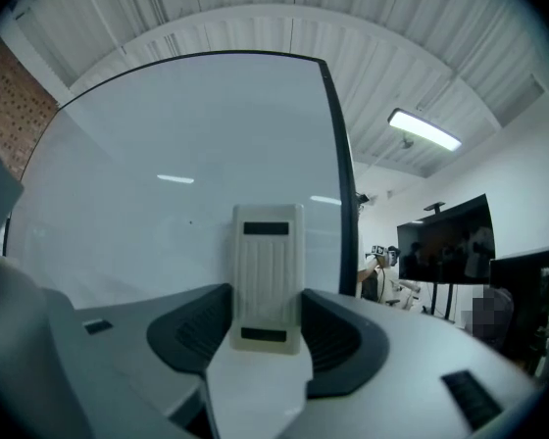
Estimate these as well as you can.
measured depth of the eraser near x=267, y=275: 3.9 in
measured depth of the board near x=171, y=137: 5.8 in
measured depth of the surface at x=139, y=228: 4.8 in
measured depth of the surface at x=319, y=91: 7.5 in
measured depth of the surface at x=160, y=88: 6.6 in
